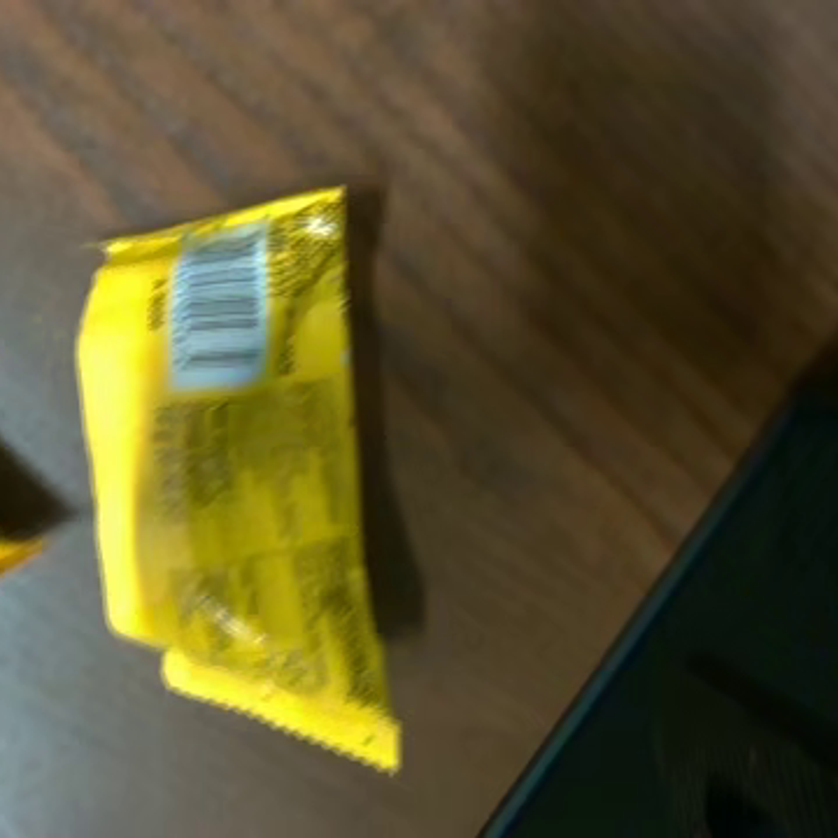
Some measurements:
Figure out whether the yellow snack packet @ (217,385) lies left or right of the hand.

Left

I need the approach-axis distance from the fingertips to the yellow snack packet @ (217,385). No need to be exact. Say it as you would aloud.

Five centimetres

